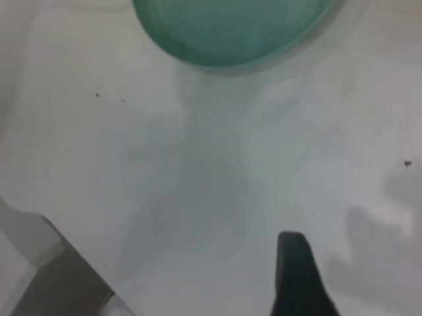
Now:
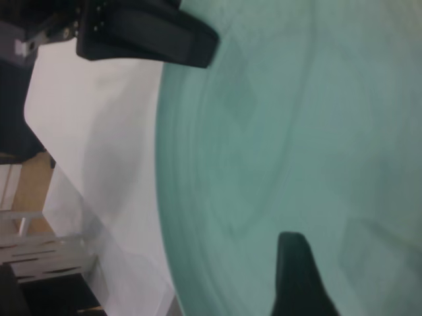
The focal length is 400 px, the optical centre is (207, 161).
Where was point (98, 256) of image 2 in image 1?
out of view
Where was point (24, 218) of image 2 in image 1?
out of view
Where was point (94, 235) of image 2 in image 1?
out of view
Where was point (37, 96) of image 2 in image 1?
out of view
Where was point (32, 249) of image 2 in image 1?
out of view
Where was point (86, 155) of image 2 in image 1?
out of view
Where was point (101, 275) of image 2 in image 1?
out of view
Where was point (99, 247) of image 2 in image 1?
out of view
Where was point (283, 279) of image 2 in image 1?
on the gripper
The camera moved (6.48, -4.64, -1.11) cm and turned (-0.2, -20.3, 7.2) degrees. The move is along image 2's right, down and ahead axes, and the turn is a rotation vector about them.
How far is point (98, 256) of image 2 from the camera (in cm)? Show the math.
Same point in image 1: out of view, so can't triangulate
Estimated depth ≈ 100.1 cm
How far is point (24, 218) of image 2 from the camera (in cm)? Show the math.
Same point in image 1: out of view, so can't triangulate
Estimated depth ≈ 142.7 cm
